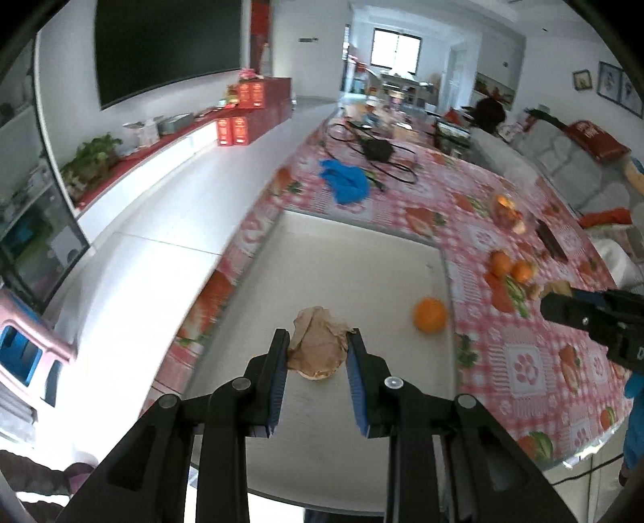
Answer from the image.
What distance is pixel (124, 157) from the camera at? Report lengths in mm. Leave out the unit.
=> 1165
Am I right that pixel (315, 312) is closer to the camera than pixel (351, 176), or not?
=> Yes
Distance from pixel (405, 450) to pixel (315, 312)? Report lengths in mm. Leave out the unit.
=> 75
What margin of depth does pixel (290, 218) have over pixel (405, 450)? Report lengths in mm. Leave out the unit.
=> 258
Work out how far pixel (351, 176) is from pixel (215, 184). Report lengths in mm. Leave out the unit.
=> 1340
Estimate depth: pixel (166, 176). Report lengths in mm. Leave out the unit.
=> 1461
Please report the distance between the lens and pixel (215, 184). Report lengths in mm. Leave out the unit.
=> 1463
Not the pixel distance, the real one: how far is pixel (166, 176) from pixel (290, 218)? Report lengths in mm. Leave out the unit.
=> 1691
